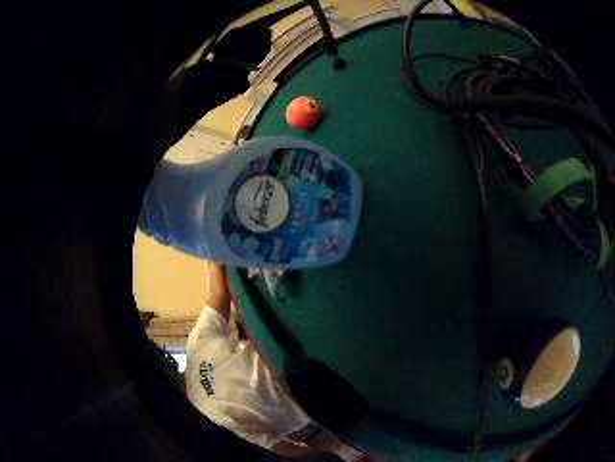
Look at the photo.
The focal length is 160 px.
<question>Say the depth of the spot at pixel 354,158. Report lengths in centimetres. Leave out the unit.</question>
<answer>16.0</answer>
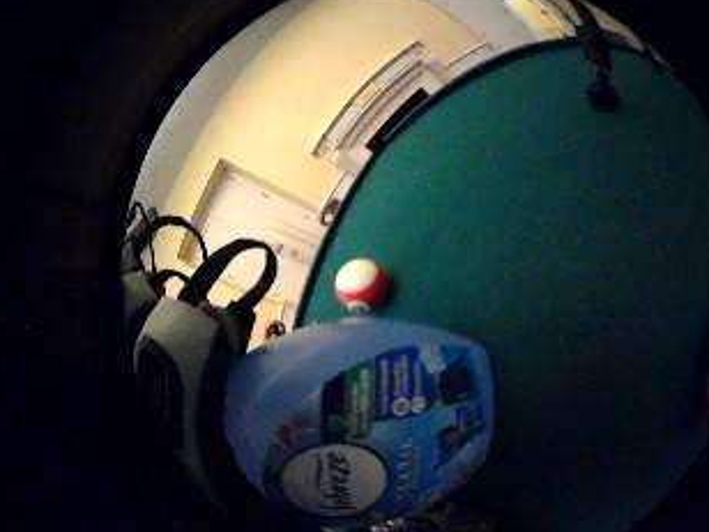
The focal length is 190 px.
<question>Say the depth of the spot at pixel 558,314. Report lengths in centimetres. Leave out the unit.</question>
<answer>5.2</answer>
